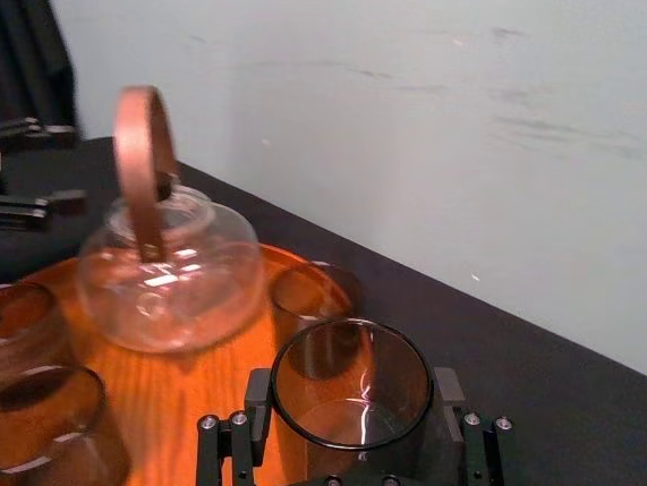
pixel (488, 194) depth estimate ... 0.37 m.
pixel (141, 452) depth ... 0.27 m.
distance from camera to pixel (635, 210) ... 0.30 m.
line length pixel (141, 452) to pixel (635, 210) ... 0.36 m.
